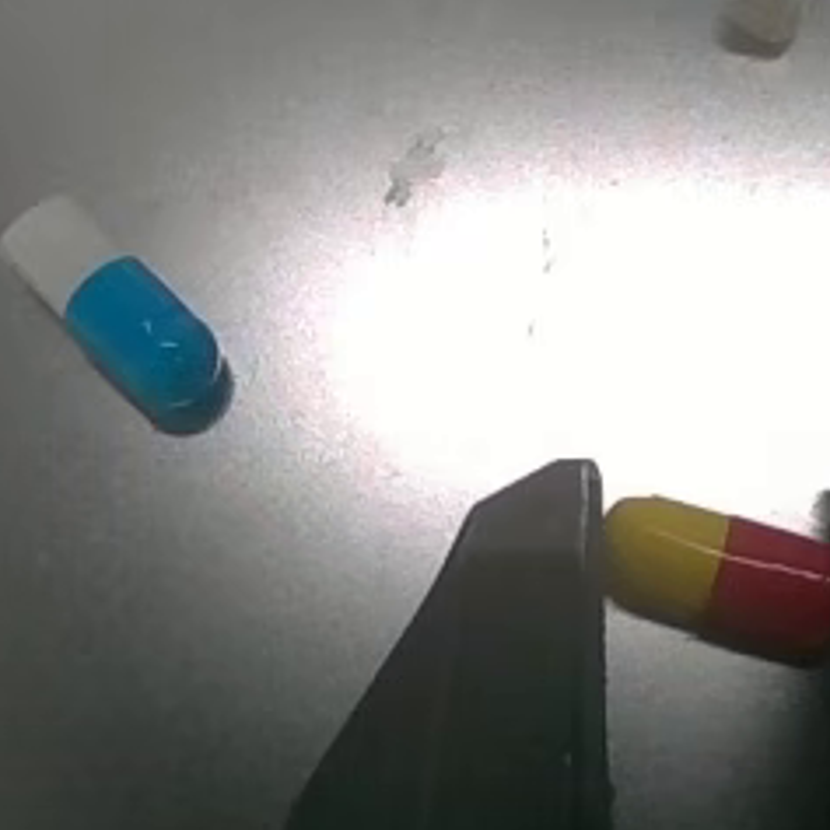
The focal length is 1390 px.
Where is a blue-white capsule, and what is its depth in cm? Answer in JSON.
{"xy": [113, 302], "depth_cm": 10.5}
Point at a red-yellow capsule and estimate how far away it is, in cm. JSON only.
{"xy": [758, 586], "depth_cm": 9.9}
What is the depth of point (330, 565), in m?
0.106
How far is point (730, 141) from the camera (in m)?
0.116
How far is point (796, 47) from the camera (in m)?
0.118
